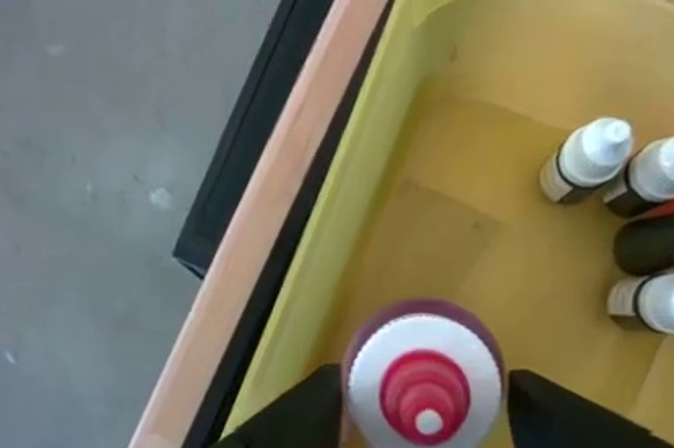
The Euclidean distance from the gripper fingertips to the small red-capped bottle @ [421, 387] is 0.022 m.
